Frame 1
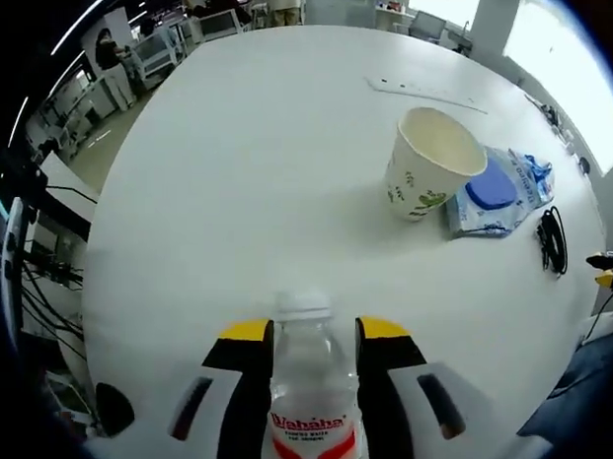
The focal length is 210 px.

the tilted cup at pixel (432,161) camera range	96mm.
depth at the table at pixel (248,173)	194mm.
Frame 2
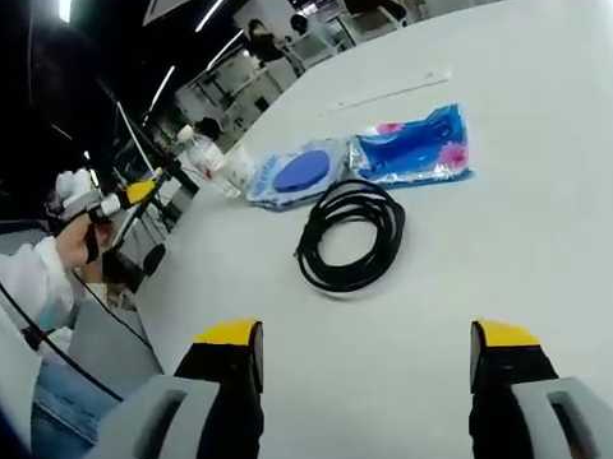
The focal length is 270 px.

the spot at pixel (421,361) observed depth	149mm.
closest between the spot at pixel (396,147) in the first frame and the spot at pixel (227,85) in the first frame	The spot at pixel (396,147) in the first frame.
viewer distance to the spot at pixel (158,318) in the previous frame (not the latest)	139mm.
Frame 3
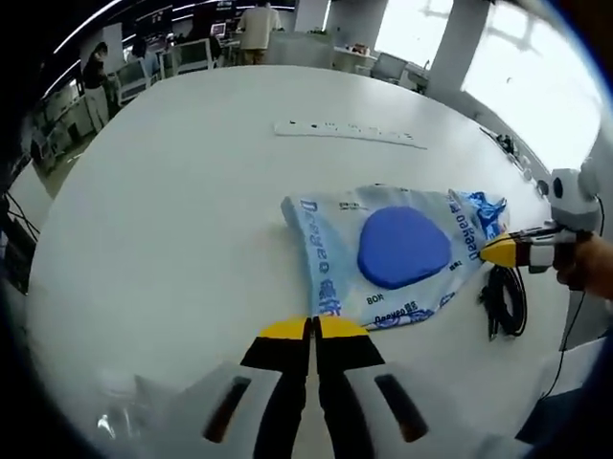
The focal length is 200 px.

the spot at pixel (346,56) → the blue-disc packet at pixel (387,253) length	3505mm.
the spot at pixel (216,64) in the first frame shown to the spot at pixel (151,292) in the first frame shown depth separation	188mm.
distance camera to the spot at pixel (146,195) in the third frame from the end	192mm.
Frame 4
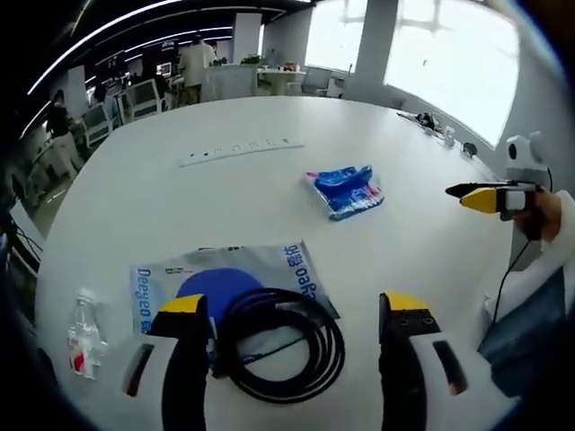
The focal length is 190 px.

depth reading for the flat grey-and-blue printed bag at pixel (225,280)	183mm.
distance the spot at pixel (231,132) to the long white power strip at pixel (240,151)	123mm.
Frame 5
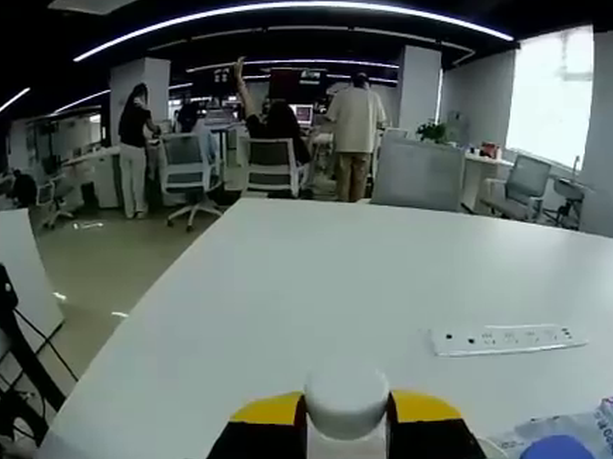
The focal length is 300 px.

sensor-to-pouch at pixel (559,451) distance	146mm.
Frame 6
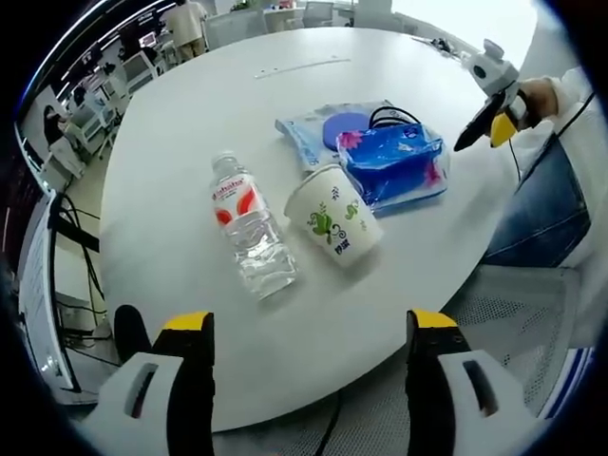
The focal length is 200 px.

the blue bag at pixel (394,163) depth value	209mm.
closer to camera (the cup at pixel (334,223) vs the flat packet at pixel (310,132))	The cup.
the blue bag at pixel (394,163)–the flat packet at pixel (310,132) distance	132mm.
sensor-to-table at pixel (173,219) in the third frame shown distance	156mm.
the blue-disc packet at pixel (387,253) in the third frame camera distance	158mm.
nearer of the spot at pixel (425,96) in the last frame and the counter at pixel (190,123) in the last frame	The counter at pixel (190,123) in the last frame.
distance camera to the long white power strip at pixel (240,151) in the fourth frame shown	397mm.
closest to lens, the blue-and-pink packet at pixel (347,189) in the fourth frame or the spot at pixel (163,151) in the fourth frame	The blue-and-pink packet at pixel (347,189) in the fourth frame.
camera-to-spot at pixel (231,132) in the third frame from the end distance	470mm.
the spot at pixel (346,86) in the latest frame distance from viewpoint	360mm.
